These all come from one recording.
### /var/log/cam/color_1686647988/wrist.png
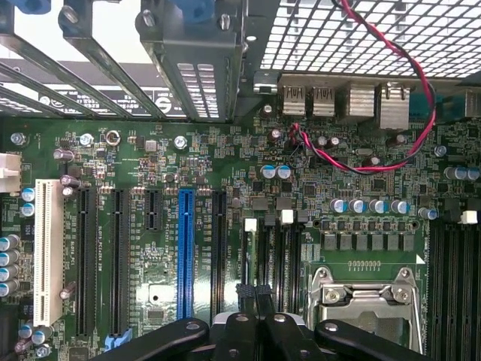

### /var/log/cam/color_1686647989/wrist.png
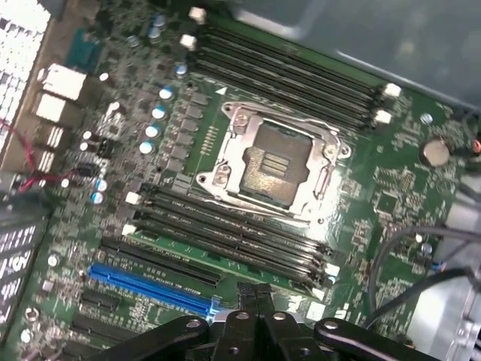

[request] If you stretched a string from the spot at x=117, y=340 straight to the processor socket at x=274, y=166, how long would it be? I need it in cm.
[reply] Approx. 17.5 cm
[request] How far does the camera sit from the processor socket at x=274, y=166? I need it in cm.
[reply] Approx. 22.3 cm
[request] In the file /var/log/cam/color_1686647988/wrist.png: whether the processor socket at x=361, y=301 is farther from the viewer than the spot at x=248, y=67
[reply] Yes
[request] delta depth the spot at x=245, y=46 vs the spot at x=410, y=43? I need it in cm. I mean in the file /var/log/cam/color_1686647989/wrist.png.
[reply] Approx. 3.6 cm
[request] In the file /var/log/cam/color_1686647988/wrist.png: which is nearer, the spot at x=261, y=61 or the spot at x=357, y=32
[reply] The spot at x=357, y=32
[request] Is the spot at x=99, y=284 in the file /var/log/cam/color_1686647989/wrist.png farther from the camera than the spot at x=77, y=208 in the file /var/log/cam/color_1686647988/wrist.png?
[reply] Yes
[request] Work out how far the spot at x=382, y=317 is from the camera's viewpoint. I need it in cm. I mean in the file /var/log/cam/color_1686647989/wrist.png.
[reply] Approx. 23.1 cm
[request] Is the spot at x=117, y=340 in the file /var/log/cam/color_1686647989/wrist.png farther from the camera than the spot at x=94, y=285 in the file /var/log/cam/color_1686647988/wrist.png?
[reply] Yes
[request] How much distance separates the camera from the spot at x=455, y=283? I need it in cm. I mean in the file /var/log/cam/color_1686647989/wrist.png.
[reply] Approx. 25.0 cm
